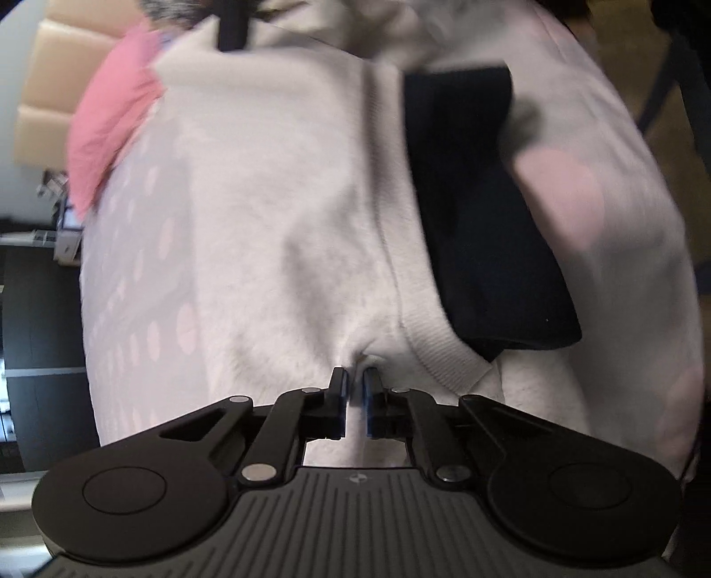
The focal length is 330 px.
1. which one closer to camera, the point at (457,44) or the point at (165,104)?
the point at (457,44)
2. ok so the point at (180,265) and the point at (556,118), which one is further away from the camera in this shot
the point at (180,265)
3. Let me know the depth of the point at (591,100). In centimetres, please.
15.3 cm
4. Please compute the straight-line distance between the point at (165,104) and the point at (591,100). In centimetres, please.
77.5 cm
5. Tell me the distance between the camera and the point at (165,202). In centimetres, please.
47.2 cm
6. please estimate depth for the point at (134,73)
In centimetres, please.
54.8 cm
